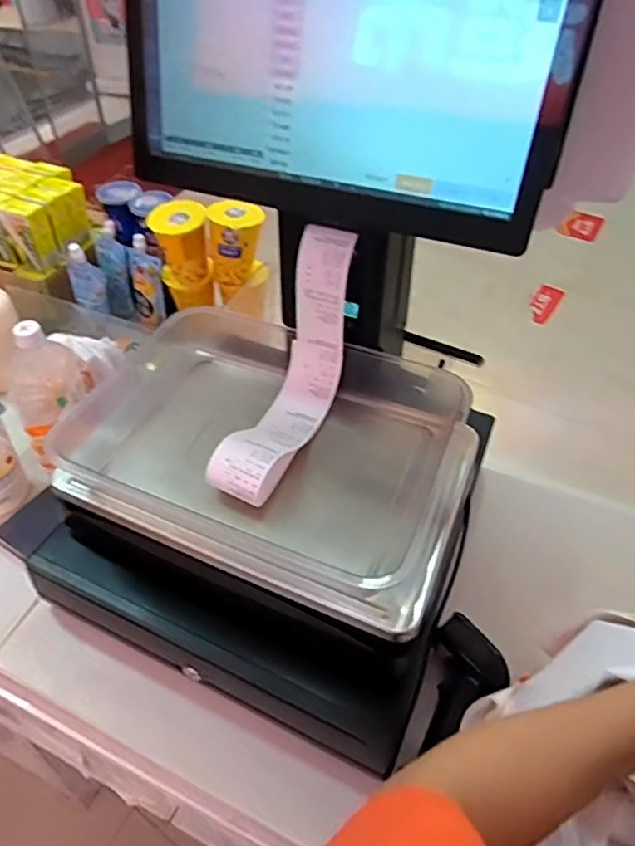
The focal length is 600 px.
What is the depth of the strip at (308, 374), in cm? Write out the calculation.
Edges: (354, 233), (243, 503)
Real size ≈ 30.6 cm
Size in the image = √((354 - 243)² + (503 - 233)²) = 292 px
Depth = focal length × real size / size in the image = 600 × 30.6 / 292 = 62.9 cm
